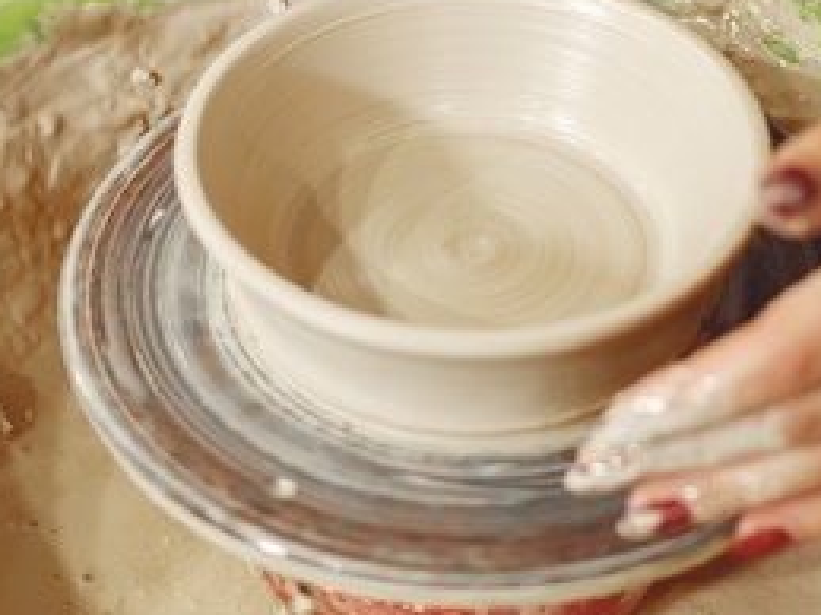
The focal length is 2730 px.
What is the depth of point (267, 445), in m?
0.82
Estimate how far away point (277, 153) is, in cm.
87.7
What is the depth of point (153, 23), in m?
1.02
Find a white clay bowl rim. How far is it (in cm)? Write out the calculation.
Position in the image: (435, 334)
Opposite edges: (175, 182), (759, 175)
Apparent size = sqrt((759 - 175)**2 + (182 - 175)**2) = 584 px
Real size ~ 17.0 cm
Distance from the camera = focal length * real size / apparent size = 2730 * 17.0 / 584 = 79.5 cm
